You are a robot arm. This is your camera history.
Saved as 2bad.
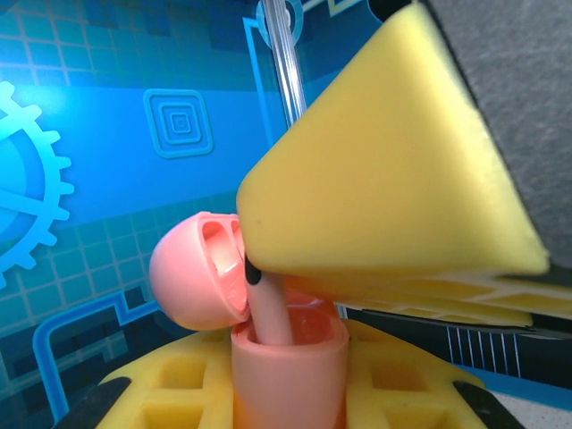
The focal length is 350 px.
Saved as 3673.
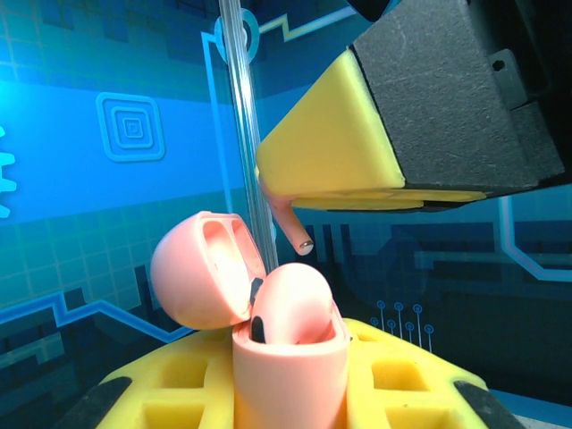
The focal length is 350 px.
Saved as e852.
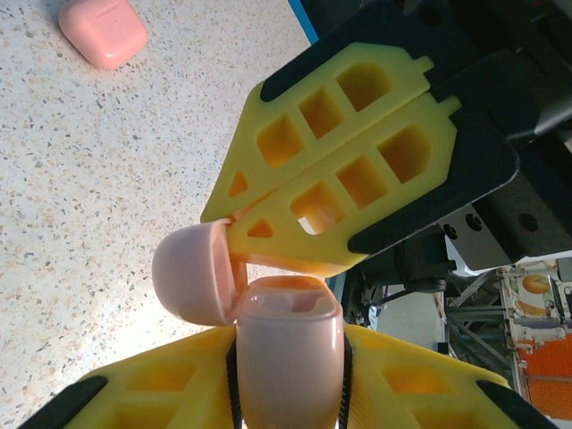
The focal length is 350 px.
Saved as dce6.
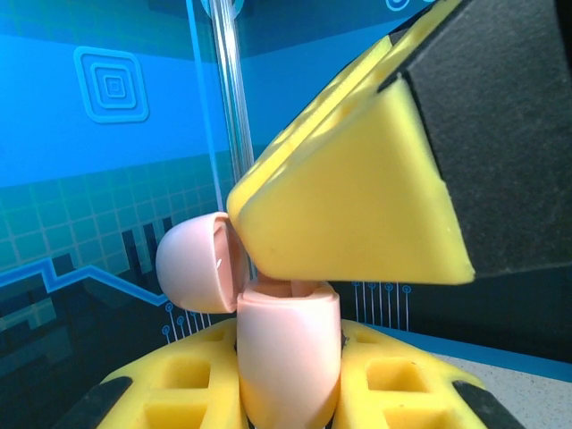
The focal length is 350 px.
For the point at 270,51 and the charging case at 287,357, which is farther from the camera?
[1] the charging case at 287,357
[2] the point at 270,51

[2] the point at 270,51

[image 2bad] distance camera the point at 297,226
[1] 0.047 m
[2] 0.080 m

[1] 0.047 m

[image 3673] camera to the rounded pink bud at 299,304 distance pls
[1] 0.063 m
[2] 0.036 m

[1] 0.063 m

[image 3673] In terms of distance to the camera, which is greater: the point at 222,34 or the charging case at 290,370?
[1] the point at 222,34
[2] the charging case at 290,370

[1] the point at 222,34

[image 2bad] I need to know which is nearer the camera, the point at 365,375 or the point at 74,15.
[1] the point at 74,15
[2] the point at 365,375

[2] the point at 365,375

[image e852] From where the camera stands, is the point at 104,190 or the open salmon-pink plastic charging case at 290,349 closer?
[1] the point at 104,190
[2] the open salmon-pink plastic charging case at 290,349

[2] the open salmon-pink plastic charging case at 290,349

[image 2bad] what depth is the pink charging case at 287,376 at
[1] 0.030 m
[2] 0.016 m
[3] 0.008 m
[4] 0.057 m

[4] 0.057 m

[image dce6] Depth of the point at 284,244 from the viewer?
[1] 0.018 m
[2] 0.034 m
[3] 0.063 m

[3] 0.063 m

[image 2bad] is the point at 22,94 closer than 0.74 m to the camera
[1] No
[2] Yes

[2] Yes

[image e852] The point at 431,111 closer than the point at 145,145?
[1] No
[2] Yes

[2] Yes

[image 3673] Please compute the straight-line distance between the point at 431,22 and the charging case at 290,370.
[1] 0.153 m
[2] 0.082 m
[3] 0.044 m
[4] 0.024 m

[2] 0.082 m

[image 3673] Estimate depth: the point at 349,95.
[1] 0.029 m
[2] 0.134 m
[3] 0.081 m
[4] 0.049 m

[3] 0.081 m

